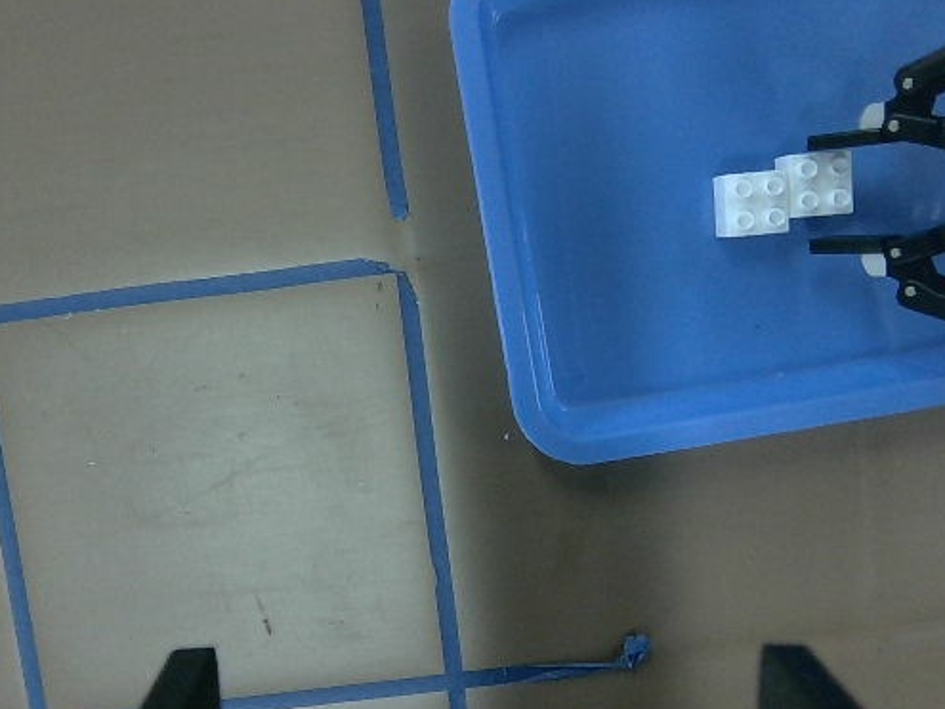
If someone blew on the white block at (753, 199) from the side facing the middle of the photo, which way would it drift in the image, left or right? Format: JSON
Answer: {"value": "right"}
If the tray at (646, 56) is the target, which direction of camera turn would worsen the aim, right or left? Format: JSON
Answer: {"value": "left"}
If x were measured rightward from the left edge, which of the white block at (753, 199) and the image centre would have the higher x, the object or the centre? Format: JSON
Answer: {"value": "the object"}
